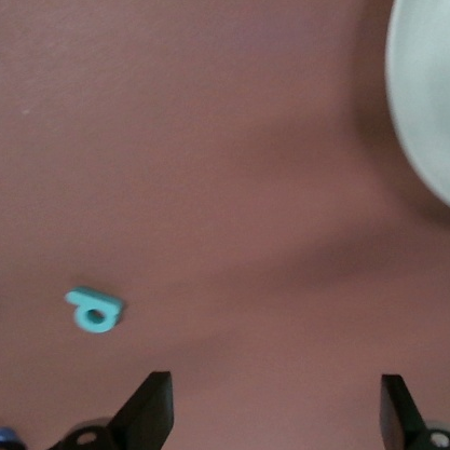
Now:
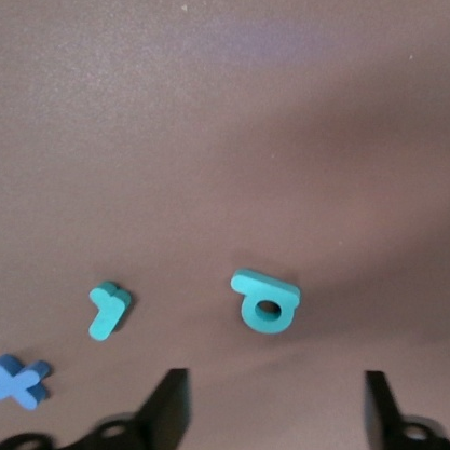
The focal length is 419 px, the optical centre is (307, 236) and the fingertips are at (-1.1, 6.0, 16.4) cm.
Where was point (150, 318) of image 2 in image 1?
[6, 321]
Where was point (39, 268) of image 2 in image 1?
out of view
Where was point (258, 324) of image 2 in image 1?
[87, 326]
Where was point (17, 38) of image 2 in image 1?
out of view
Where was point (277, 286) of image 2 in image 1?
[103, 299]
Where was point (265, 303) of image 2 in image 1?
[93, 311]
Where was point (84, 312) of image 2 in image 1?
out of view
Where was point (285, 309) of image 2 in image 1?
[109, 315]
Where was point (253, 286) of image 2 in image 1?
[84, 299]
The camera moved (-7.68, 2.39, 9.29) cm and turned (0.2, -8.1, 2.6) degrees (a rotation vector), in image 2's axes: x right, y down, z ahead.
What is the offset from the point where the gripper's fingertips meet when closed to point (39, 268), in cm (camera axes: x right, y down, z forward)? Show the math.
Same point in image 1: out of view, so can't triangulate
Depth: about 18.8 cm
Right of the camera: about -12.2 cm
Down from the camera: about 1.4 cm
From the fingertips = (right, down, depth) - fingertips = (-12.2, 1.4, 18.8) - (-1.1, 6.0, 16.4) = (-11.1, -4.6, 2.4) cm
Between the fingers? no
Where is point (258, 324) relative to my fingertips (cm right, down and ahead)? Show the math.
Same point in image 1: (87, 326)
Lens distortion: small
Without the rotation = (87, 326) rotated by (-0.2, 8.1, -2.6) degrees = (162, 330)
Shift in x = 162 - 258 = -96 px
Pixels from centre = 162 - 307 = -145 px
Depth = (focal length * move right - pixels from centre * move ahead) / shift = (419 * (-7.68) - (-145) * 9.29) / (-96) = (-3217.92 - (-1347.05)) / (-96) = -1870.87 / (-96) = 19.5 cm
Right of the camera = (x - centre x) * depth / focal length = (258 - 307) * 19.5 / 419 = -2.3 cm
Down from the camera = (y - centre y) * depth / focal length = (324 - 236) * 19.5 / 419 = 4.1 cm
From the fingertips = (right, down, depth) - fingertips = (-2.3, 4.1, 19.5) - (-1.1, 6.0, 16.4) = (-1.2, -1.9, 3.1) cm
Between the fingers? no
